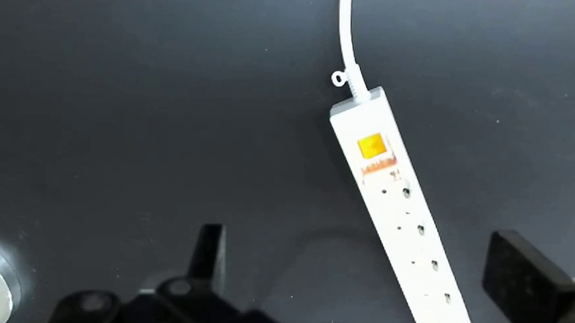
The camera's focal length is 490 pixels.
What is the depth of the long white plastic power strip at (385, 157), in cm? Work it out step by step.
Physical size ≈ 5.2 cm
Endpoints: (350, 169), (406, 151)
Size in pixels = √((406 - 350)² + (169 - 151)²) = 59 px
Depth = focal length · physical size / size in pixels = 490 · 5.2 / 59 = 43.2 cm
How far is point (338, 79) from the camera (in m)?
0.441
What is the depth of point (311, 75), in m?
0.446
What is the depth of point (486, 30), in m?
0.403
